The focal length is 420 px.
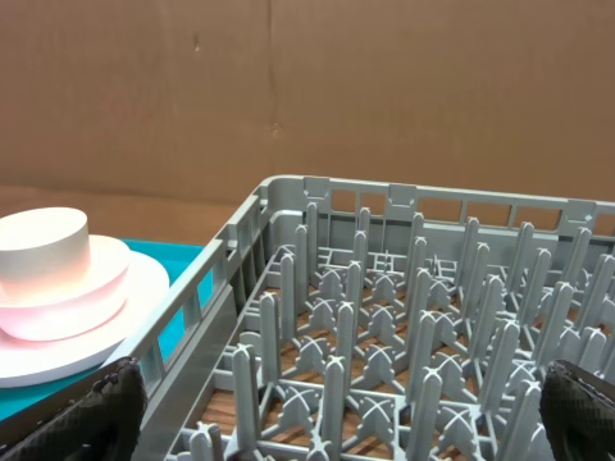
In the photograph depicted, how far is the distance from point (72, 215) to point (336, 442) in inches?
11.60

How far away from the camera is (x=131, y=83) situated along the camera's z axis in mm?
604

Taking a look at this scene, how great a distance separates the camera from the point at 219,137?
61.5cm

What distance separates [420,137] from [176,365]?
16.96 inches

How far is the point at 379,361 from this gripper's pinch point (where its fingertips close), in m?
0.229

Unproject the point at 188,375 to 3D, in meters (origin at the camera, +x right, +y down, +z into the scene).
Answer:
(-0.078, 0.097, 0.283)

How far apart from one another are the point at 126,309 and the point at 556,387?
37.5 centimetres

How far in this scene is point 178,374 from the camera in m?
0.268

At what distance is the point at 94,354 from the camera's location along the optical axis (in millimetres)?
330

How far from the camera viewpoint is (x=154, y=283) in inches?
16.30

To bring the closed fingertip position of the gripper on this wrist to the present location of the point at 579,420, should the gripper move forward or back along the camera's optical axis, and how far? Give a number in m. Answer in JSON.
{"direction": "back", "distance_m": 0.019}

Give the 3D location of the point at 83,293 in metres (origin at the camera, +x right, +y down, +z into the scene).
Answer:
(-0.181, 0.052, 0.354)

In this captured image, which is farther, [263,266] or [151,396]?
[263,266]

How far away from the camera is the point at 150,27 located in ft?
1.851

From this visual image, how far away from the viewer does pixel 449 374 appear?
29.9 cm

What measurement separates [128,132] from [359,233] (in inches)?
16.15

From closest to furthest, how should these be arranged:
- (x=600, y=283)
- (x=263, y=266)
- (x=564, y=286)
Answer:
(x=564, y=286) < (x=600, y=283) < (x=263, y=266)

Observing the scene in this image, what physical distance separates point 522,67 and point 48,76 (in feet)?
2.144

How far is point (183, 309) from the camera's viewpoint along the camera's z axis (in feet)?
0.956

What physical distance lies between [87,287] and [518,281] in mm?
402

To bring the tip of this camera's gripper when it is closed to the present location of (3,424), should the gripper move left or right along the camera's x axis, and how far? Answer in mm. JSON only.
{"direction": "left", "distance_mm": 54}

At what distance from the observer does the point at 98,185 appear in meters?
0.692

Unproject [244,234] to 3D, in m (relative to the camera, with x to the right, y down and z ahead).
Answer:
(-0.057, 0.004, 0.389)

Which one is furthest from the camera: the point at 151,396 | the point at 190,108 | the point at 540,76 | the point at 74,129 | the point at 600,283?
the point at 74,129

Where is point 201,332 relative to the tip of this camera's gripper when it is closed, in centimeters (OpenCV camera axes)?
(-8.2, 3.8, 20.7)

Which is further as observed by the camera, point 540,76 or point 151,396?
point 540,76

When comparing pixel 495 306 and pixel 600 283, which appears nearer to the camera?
pixel 495 306
